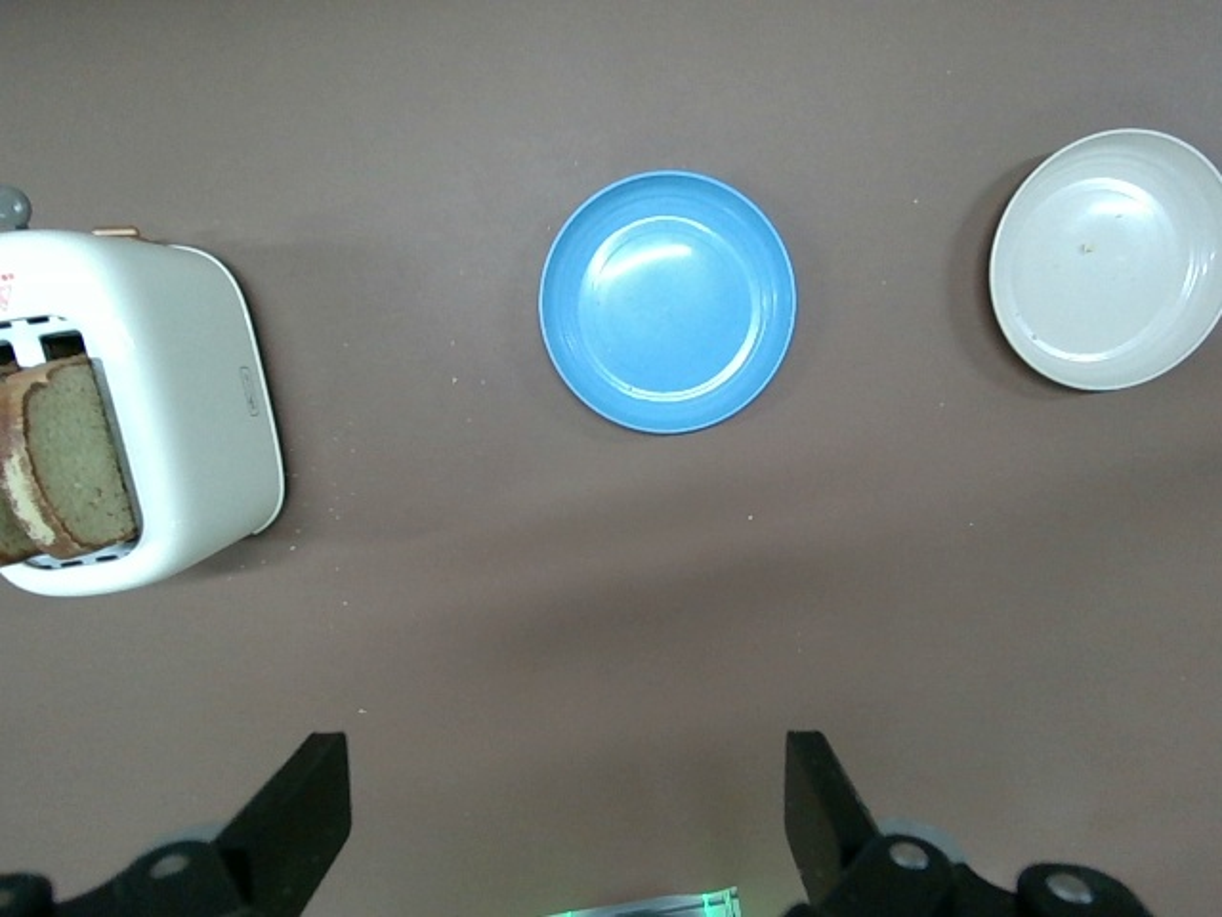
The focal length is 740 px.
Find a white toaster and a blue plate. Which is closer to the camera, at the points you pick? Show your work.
White toaster: pixel (159, 316), depth ≈ 46.2 cm
Blue plate: pixel (669, 295), depth ≈ 58.5 cm
Comparison: 46.2 < 58.5
Answer: white toaster
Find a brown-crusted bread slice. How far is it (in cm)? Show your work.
Position in the image: (62, 478)
Edges: (30, 369), (80, 555)
Span in the image = √((80 - 30)² + (555 - 369)²) = 193 px
True span ≈ 10.4 cm
Distance from the camera = focal length × true span / span in the image = 740 × 10.4 / 193 = 39.9 cm
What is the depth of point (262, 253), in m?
0.58
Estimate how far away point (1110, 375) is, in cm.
59.9
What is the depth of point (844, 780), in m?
0.13
